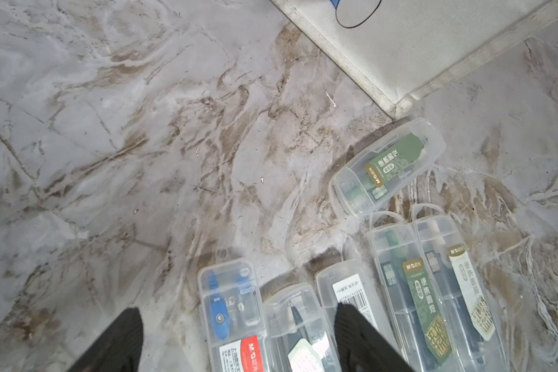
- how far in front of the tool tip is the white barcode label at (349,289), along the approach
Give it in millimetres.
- Measured along the approach axis, the fingertips are short of the white barcode label at (349,289) by 86 mm.
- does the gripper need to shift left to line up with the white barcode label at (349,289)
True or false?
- False
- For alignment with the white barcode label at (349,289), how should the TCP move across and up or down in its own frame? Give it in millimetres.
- To line the gripper up with the white barcode label at (349,289) in its own frame, it should move 82 mm right and 88 mm down.
